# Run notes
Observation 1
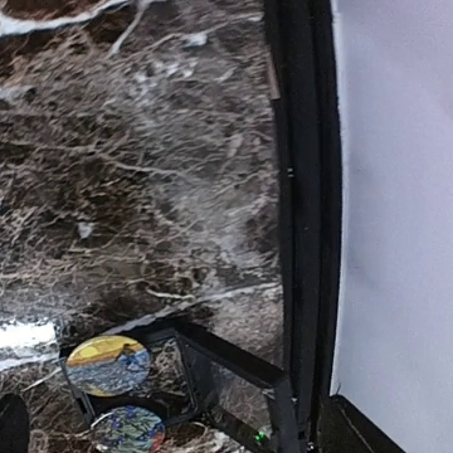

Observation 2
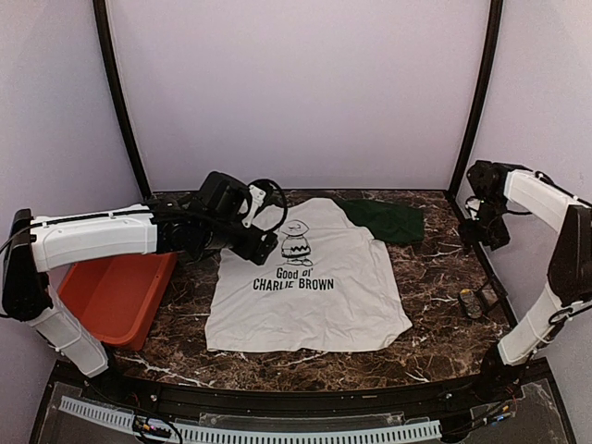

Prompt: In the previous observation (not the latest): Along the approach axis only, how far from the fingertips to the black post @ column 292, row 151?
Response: 6.8 inches

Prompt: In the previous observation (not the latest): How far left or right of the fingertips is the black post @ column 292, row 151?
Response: right: 2.7 inches

